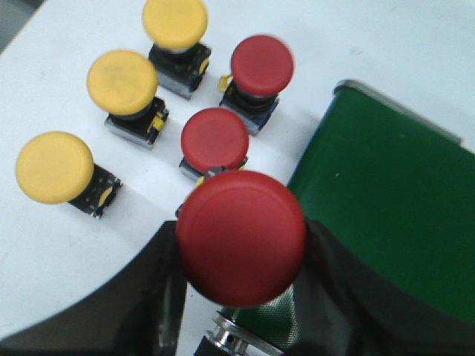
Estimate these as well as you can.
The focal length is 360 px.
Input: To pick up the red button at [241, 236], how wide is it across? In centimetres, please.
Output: 3.9 centimetres
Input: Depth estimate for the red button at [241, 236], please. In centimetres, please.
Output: 10.7 centimetres
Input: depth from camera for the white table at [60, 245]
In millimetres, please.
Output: 253 millimetres
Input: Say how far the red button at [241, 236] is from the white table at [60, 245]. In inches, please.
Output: 7.7 inches
